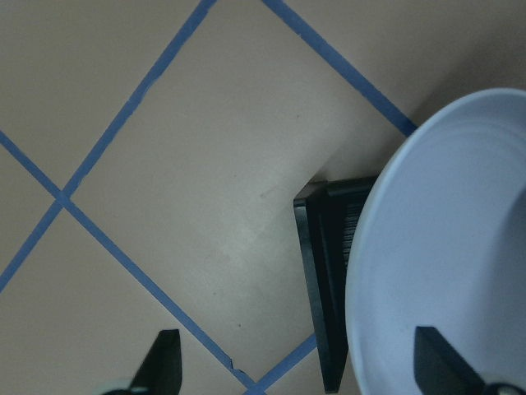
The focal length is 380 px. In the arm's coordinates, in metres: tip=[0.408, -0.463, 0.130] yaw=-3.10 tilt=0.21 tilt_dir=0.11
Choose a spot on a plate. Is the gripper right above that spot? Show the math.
Plate: pixel (437, 259)
Going straight down, the gripper lands at: (308, 289)
Gap right in the image ≈ 0.072 m
Gap up in the image ≈ 0.014 m
Image right, in the arm's axes = (cos(yaw), sin(yaw)) = (cos(-3.10), sin(-3.10)) = (-0.999, -0.042)
Image up, in the arm's axes = (-sin(yaw), cos(yaw)) = (0.042, -0.999)
Move = gap right · image right + gap up · image up = 0.072 · (-0.999, -0.042) + 0.014 · (0.042, -0.999) = (-0.071, -0.017) m
Goal = tip + move = (0.408, -0.463) + (-0.071, -0.017) = (0.337, -0.480) m
Length of the move = √((-0.071)² + (-0.017)²) = 0.073 m
Lined up (within 0.02 m)? 0.073 ≥ 0.02, so no
